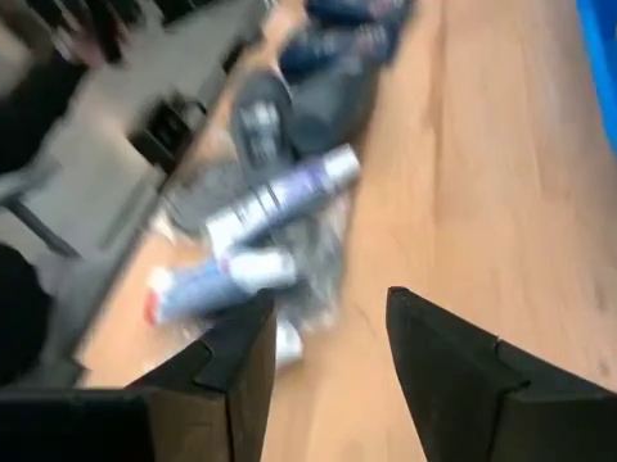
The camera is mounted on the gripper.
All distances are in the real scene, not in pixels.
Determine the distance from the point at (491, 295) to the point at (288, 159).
15.0 cm

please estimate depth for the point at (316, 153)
26.5 cm

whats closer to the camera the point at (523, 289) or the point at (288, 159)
the point at (523, 289)

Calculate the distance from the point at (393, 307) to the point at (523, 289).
9.4 cm

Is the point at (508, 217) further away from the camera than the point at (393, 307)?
yes

